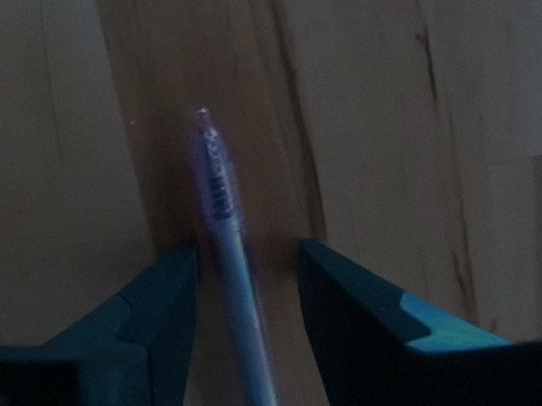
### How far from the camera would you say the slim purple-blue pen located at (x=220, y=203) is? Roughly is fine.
Around 4in

